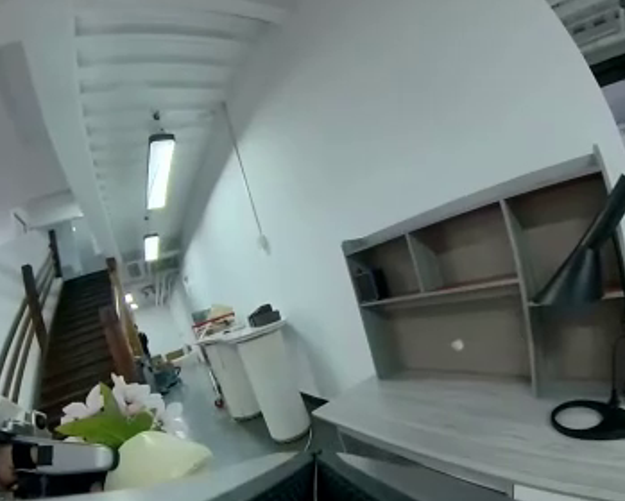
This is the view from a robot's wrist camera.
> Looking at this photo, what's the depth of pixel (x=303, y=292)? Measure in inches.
Looks like 68 inches.
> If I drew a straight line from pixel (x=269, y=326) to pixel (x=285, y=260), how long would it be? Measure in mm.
I'd say 473 millimeters.
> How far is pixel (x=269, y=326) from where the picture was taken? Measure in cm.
I'd estimate 160 centimeters.
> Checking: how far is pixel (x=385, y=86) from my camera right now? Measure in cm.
Somewhere near 102 centimeters.
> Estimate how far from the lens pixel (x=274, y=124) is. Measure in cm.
Looks like 170 centimeters.
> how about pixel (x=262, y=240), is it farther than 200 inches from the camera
no
